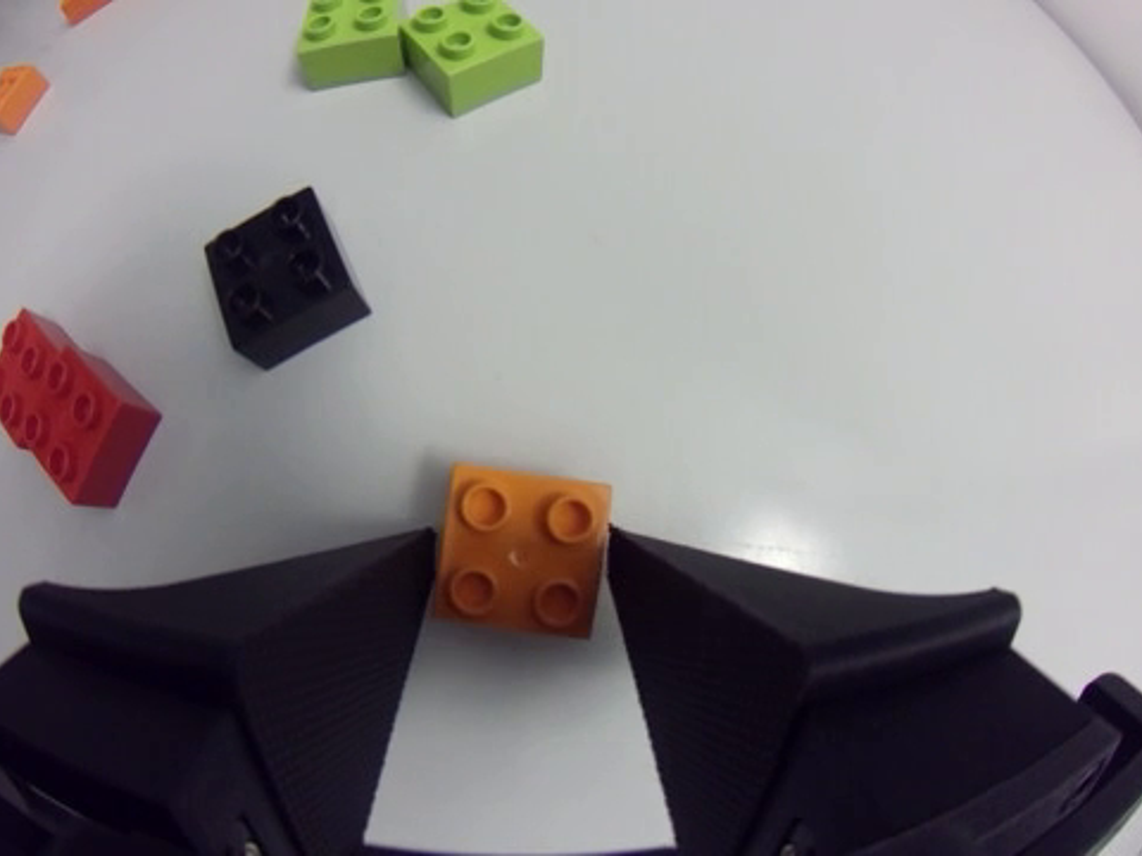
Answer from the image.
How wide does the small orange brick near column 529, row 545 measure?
around 3.1cm
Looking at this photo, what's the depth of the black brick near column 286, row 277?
around 11.0cm
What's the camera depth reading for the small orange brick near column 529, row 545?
around 10.1cm
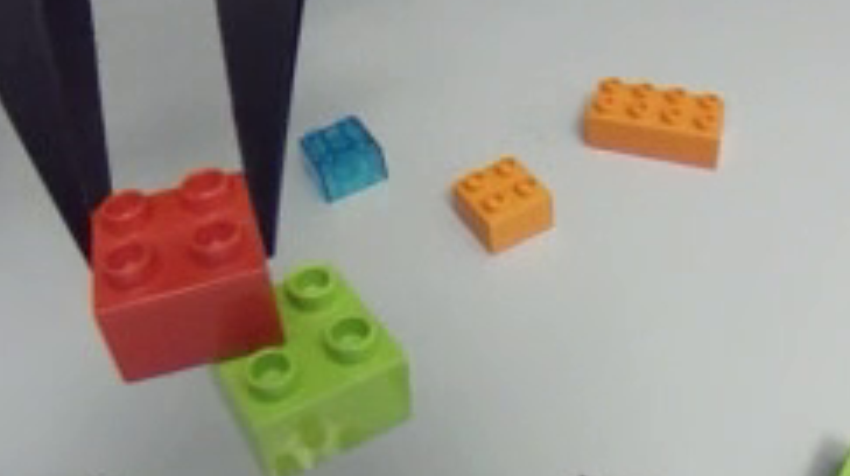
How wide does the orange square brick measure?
around 3.8cm
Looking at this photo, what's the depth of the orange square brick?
around 32.4cm
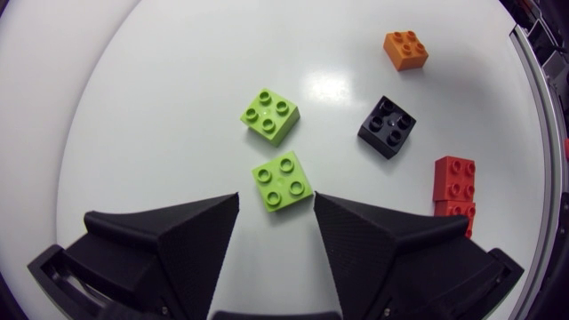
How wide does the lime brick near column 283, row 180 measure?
around 3.1cm
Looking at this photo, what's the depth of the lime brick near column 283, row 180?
around 12.8cm
